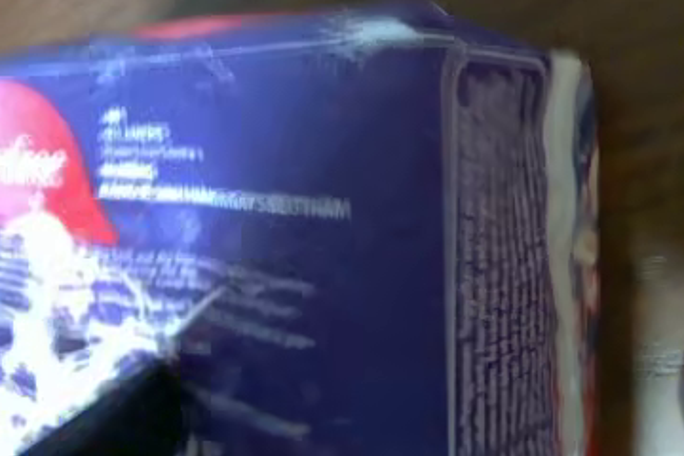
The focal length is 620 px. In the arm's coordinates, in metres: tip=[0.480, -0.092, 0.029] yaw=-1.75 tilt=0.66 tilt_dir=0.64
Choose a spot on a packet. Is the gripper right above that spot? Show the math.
Packet: at (274, 196)
Where the gripper would land: (416, 398)
Offset right in the picture ≈ -0.010 m
Offset up in the picture ≈ 0.032 m
Picture right, in the arm's axes = (cos(yaw), sin(yaw)) = (cos(-1.75), sin(-1.75)) = (-0.178, -0.984)
Picture up, in the arm's axes = (-sin(yaw), cos(yaw)) = (0.984, -0.178)
Move = offset right · picture right + offset up · picture up = -0.010 · (-0.178, -0.984) + 0.032 · (0.984, -0.178) = (0.033, 0.004) m
Goal = tip + move = (0.480, -0.092) + (0.033, 0.004) = (0.513, -0.088) m
Length of the move = √(0.033² + 0.004²) = 0.033 m
Lined up (within 0.02 m)? 0.033 ≥ 0.02, so no
